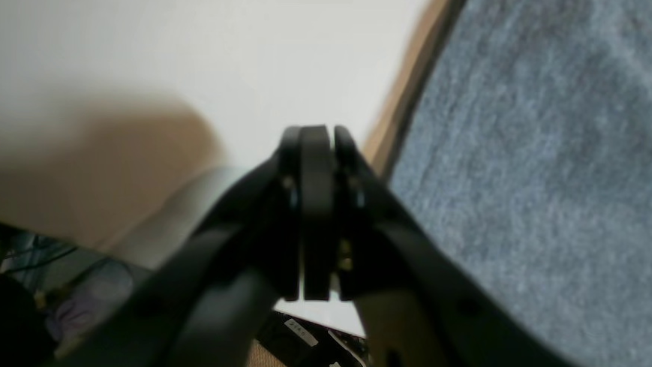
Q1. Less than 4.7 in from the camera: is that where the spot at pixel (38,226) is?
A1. no

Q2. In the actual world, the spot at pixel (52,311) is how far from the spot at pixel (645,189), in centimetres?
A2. 89.5 cm

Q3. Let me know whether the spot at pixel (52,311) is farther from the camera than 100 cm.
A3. no

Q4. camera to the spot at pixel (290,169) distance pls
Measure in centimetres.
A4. 10.4 cm

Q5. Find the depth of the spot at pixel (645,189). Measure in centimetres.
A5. 17.0 cm

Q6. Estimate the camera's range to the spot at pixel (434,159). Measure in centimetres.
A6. 16.1 cm

